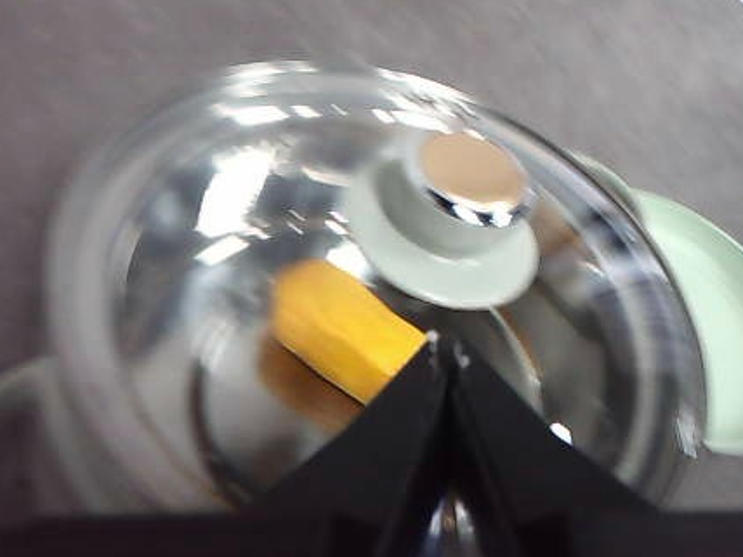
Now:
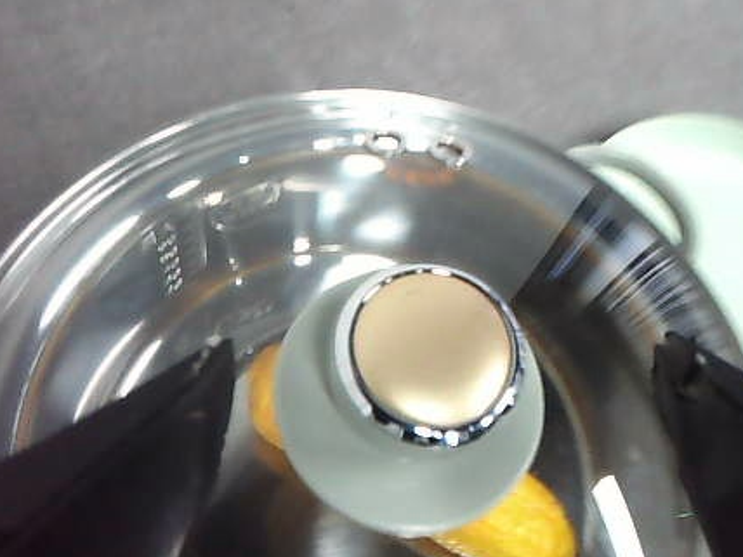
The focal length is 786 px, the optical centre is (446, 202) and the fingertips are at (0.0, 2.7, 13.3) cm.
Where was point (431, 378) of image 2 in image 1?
[468, 186]
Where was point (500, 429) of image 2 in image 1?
[498, 257]
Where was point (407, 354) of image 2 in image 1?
[452, 174]
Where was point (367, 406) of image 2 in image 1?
[427, 192]
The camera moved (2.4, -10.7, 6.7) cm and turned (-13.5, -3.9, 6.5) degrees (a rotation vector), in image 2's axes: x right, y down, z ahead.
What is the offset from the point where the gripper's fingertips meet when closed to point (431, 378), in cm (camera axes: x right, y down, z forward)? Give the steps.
Same point in image 1: (468, 186)
Lens distortion: small
With the camera's turn undone = (468, 186) rotated by (13.5, 3.9, -6.5) degrees = (511, -9)
Disparity in y = -9 - 378 = -387 px
Pixels from centre = -9 - 202 = -211 px
Depth = (focal length × move down - pixels from centre × move ahead) / disparity = (786 × (-10.7) - (-211) × 6.7) / (-387) = (-8410.2 - (-1413.7)) / (-387) = -6996.5 / (-387) = 18.1 cm
Right of the camera = (x - centre x) × depth / focal length = (431 - 446) × 18.1 / 786 = -0.3 cm
Down from the camera = (y - centre y) × depth / focal length = (378 - 202) × 18.1 / 786 = 4.1 cm
From the fingertips = (right, down, depth) - fingertips = (-0.3, 4.1, 18.1) - (0.0, 2.7, 13.3) = (-0.3, 1.4, 4.8) cm
Between the fingers? no
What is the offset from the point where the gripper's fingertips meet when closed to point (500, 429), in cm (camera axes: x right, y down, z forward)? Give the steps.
Same point in image 1: (498, 257)
Lens distortion: small
With the camera's turn undone = (498, 257) rotated by (13.5, 3.9, -6.5) degrees = (549, 61)
Disparity in y = 61 - 429 = -368 px
Pixels from centre = 61 - 202 = -141 px
Depth = (focal length × move down - pixels from centre × move ahead) / disparity = (786 × (-10.7) - (-141) × 6.7) / (-368) = (-8410.2 - (-944.7)) / (-368) = -7465.5 / (-368) = 20.3 cm
Right of the camera = (x - centre x) × depth / focal length = (500 - 446) × 20.3 / 786 = 1.4 cm
Down from the camera = (y - centre y) × depth / focal length = (429 - 202) × 20.3 / 786 = 5.9 cm
From the fingertips = (right, down, depth) - fingertips = (1.4, 5.9, 20.3) - (0.0, 2.7, 13.3) = (1.4, 3.2, 7.0) cm
Between the fingers? no
